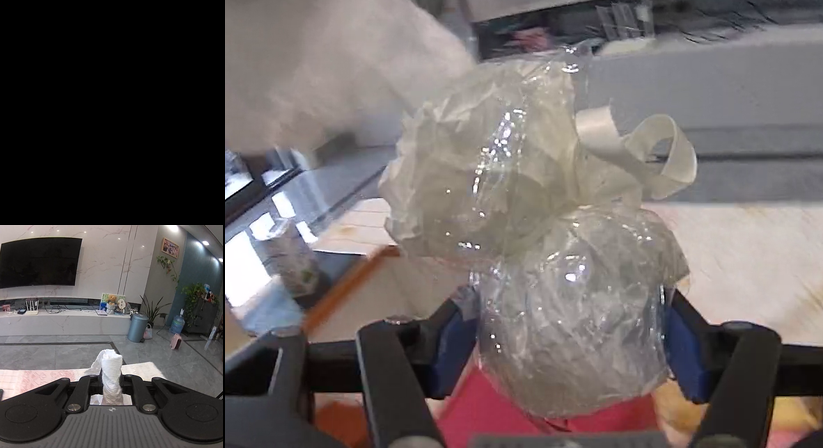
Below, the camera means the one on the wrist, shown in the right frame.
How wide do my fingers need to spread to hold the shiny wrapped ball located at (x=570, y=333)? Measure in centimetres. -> 4.3 cm
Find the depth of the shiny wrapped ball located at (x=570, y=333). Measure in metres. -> 0.111 m
